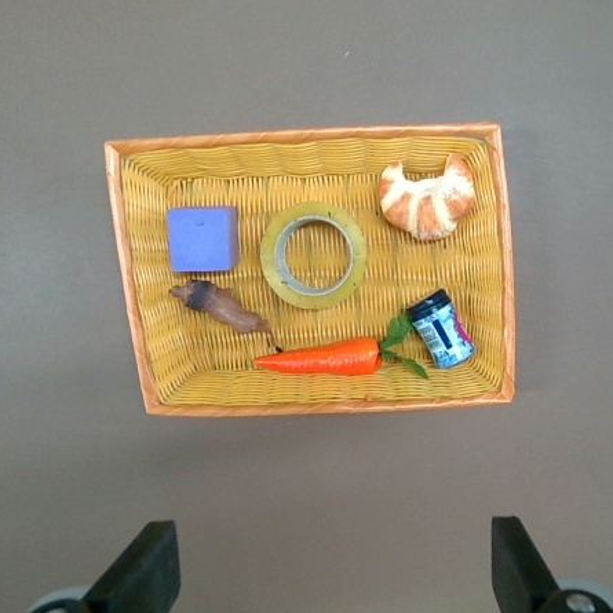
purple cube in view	yes
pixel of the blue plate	not in frame
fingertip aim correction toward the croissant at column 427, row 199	right 2.8 in, up 5.9 in
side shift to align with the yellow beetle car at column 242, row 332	no yellow beetle car in this image
